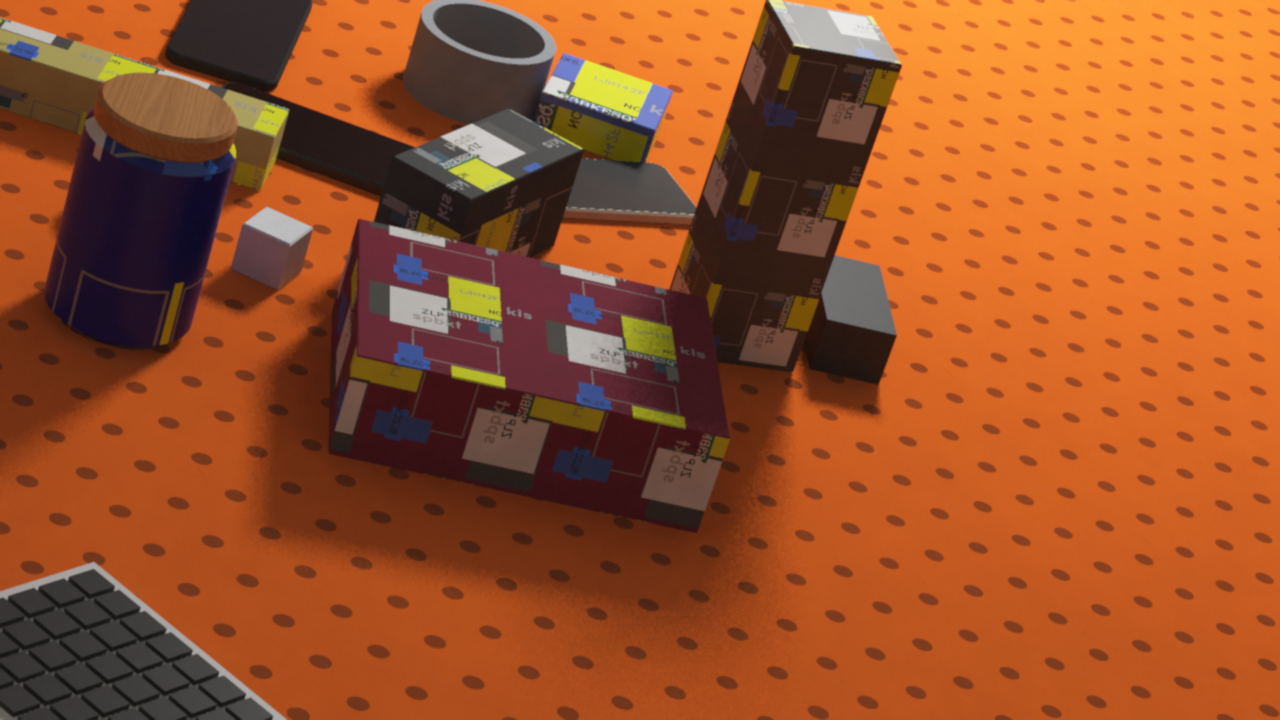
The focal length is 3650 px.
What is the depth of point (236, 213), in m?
2.164
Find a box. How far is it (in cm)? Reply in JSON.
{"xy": [485, 185], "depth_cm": 213.1}
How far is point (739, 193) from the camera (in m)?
2.124
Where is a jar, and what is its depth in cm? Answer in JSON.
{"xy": [142, 211], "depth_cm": 194.2}
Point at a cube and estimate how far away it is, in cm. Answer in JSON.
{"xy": [271, 248], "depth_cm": 208.7}
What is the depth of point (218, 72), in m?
2.312
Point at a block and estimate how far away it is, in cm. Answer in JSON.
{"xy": [851, 323], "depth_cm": 219.1}
